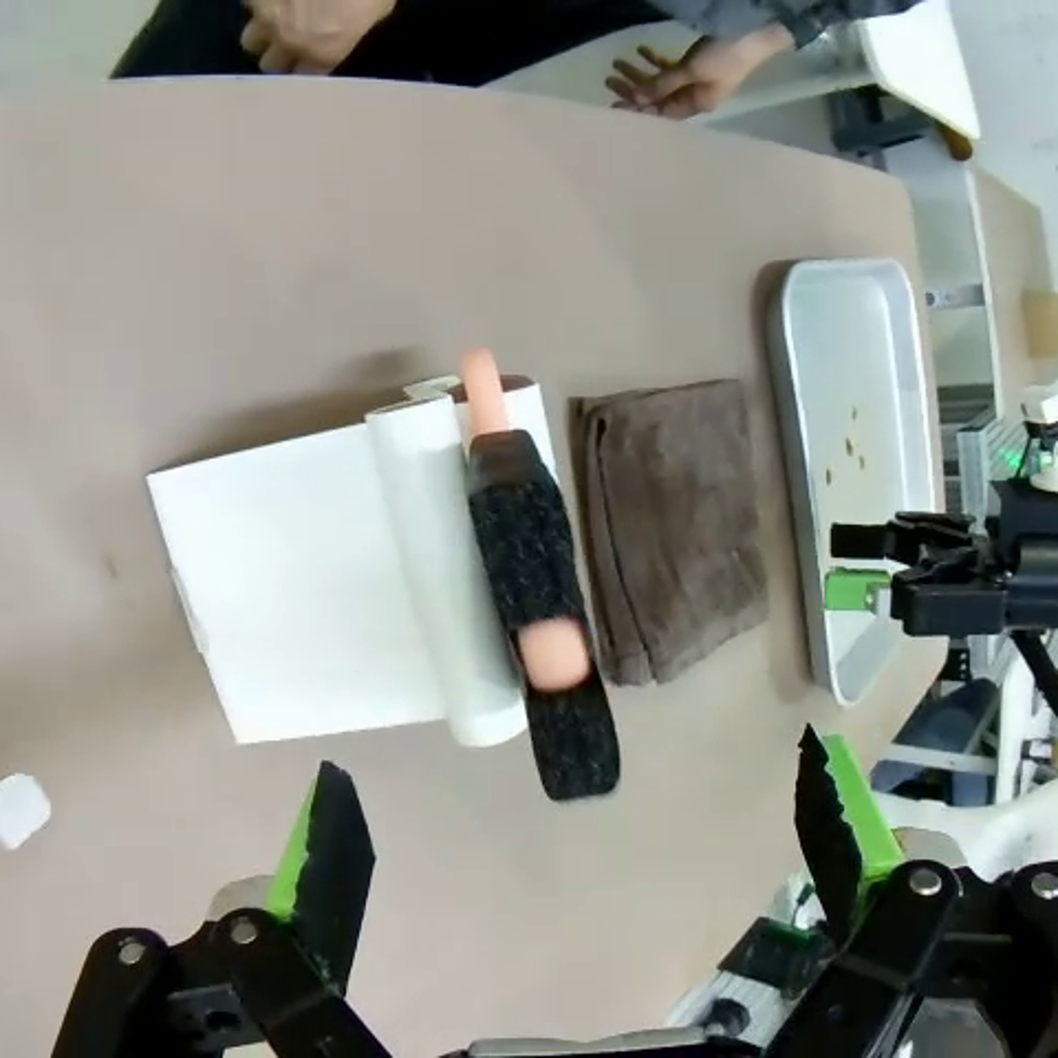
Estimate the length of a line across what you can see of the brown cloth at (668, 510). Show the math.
True size ~ 16.2 cm
Endpoints: (654, 390), (688, 666)
Size in pixels = sqrt((688 - 654)**2 + (666 - 390)**2) = 278 px
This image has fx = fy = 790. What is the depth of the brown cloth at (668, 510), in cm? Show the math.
Depth = focal length * true size / size in pixels = 790 * 16.2 / 278 = 46.0 cm
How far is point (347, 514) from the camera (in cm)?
24.1
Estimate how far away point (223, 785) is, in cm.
27.0
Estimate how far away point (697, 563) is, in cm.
47.4
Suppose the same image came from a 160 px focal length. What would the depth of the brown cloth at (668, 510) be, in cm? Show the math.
Depth = focal length * true size / size in pixels = 160 * 16.2 / 278 = 9.3 cm
